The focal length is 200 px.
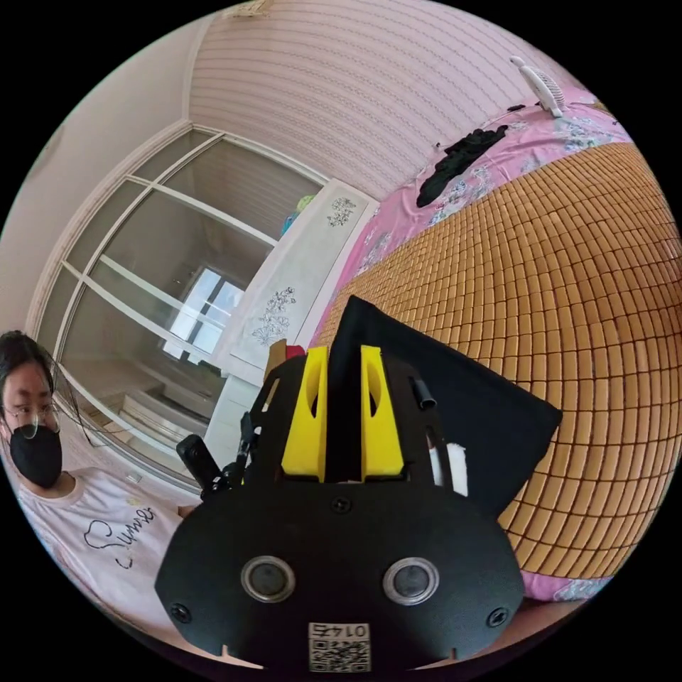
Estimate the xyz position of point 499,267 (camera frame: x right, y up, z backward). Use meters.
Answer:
(0.374, 0.190, -0.362)

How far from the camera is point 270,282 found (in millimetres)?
1370

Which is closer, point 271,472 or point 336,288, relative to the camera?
point 271,472

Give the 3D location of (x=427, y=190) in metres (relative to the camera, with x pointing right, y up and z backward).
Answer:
(0.468, 0.861, -0.834)

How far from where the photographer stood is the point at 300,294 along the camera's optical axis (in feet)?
4.726

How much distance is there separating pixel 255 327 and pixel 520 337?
1.404m

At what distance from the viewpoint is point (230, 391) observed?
1338 mm

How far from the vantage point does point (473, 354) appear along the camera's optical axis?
13.93 inches

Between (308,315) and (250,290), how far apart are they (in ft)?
1.532

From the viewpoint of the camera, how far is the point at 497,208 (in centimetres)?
40.5

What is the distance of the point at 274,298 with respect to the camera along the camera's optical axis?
1.375 m

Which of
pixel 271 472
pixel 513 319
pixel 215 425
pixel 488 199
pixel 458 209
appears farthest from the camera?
pixel 215 425

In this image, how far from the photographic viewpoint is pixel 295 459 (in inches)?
2.37

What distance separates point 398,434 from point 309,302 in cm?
146.7

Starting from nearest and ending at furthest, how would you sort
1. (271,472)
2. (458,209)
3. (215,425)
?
1. (271,472)
2. (458,209)
3. (215,425)

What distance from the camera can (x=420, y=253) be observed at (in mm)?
698

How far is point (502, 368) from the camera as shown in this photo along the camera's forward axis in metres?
0.286

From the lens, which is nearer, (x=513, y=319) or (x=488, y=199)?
(x=513, y=319)

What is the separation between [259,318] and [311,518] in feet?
4.709

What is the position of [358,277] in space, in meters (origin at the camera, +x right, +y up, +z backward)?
(0.105, 0.456, -1.242)

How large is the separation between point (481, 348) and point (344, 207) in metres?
1.867

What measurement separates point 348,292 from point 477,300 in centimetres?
94.2
